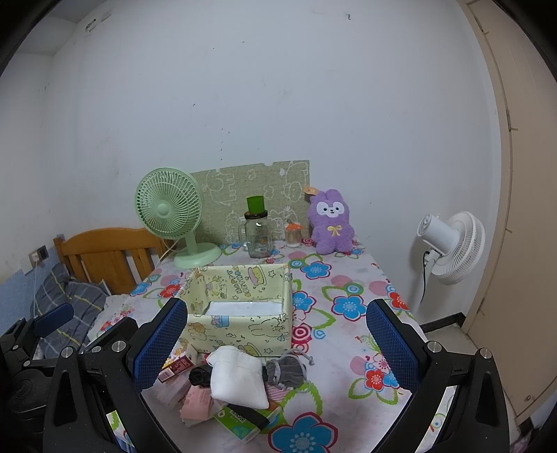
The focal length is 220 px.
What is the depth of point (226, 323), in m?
0.284
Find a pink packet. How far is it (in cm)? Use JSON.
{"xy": [198, 401], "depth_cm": 21.3}
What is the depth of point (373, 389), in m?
0.227
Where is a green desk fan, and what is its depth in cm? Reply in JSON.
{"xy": [169, 203], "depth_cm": 51.6}
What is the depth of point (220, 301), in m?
0.445
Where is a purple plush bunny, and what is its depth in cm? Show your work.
Position in the image: (327, 214)
Edges: (312, 225), (348, 218)
Apparent size = sqrt((348 - 312)**2 + (225 - 218)**2) = 37 px
Real size ~ 11.7 cm
Distance from the camera = focal length * real size / apparent size = 220 * 11.7 / 37 = 69.6 cm
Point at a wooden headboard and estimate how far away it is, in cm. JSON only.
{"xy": [99, 250], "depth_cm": 79.5}
